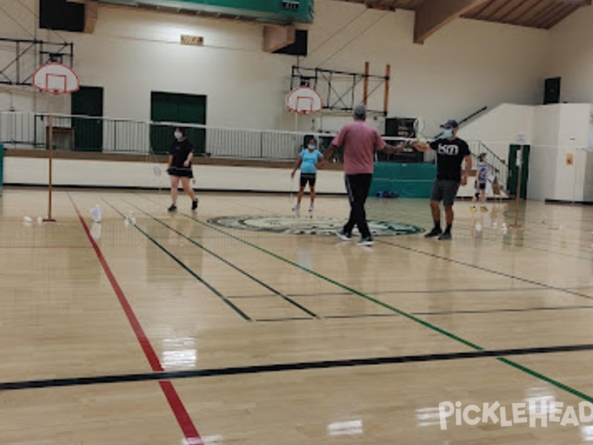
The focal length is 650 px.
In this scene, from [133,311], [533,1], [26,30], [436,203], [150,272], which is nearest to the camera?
[133,311]

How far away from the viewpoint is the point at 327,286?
19.9ft

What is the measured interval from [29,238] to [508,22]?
26.9 m

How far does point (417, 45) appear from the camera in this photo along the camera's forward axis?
2843 cm

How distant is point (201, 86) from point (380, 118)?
767 centimetres

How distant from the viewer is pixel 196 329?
170 inches

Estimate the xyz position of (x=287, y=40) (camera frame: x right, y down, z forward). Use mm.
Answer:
(-329, -6600, 23756)

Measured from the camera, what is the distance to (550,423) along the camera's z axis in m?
2.90

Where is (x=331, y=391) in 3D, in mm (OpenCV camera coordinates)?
(175, 839, 3252)

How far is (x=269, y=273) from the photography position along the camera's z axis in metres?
6.61

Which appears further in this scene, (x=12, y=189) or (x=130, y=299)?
(x=12, y=189)

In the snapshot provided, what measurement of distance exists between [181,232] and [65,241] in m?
2.01

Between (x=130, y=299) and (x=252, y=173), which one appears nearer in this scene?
(x=130, y=299)

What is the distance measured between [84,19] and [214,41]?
481 centimetres

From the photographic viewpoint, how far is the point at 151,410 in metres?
2.89

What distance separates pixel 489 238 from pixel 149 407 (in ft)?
30.0

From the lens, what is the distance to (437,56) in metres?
28.9

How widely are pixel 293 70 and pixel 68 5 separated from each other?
8597 mm

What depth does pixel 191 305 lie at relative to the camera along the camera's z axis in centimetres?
505

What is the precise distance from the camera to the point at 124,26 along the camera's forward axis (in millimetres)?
23993

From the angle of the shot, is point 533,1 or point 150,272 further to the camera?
point 533,1

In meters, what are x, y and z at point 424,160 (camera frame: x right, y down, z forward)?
(5.35, -2.61, 27.32)

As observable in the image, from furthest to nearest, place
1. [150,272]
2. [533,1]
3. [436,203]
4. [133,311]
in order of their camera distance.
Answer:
1. [533,1]
2. [436,203]
3. [150,272]
4. [133,311]
